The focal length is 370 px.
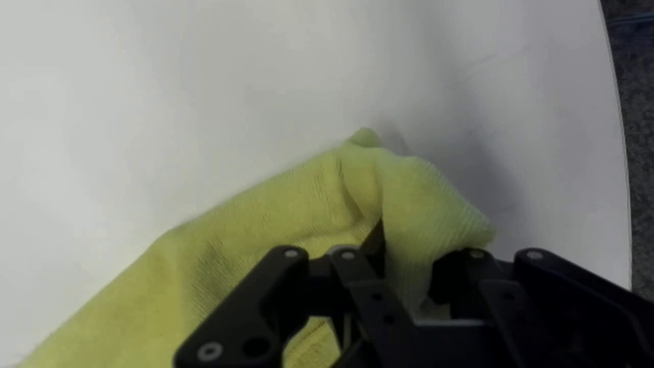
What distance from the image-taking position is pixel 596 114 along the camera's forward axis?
0.220 meters

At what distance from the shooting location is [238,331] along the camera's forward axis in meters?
0.090

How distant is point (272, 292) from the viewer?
10.4 cm

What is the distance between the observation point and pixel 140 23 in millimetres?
209

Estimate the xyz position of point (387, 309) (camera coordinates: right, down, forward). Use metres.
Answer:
(0.014, 0.030, 0.092)

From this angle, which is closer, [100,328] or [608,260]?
[100,328]

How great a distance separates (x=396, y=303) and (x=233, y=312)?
0.042 meters

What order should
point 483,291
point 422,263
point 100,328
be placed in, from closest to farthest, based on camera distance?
1. point 483,291
2. point 422,263
3. point 100,328

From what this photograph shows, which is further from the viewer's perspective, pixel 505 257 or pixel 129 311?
pixel 505 257

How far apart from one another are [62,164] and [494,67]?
0.257m

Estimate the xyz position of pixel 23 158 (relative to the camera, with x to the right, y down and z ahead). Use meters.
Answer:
(-0.176, -0.016, 0.216)

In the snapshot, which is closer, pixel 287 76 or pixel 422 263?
pixel 422 263

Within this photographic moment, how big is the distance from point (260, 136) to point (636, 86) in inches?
42.63

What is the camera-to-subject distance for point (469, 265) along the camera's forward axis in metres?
0.121

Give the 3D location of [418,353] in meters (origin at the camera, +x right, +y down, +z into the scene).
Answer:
(0.018, 0.033, 0.075)

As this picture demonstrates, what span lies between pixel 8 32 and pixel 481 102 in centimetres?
26.9

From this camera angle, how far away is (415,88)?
219 mm

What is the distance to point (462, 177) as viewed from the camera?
0.225m

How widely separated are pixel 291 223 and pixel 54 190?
0.143m

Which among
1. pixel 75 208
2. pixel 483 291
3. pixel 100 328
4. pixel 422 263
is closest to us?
pixel 483 291

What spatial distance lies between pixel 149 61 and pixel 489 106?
197 millimetres

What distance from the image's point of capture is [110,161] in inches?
8.57

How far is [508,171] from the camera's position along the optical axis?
0.225 meters
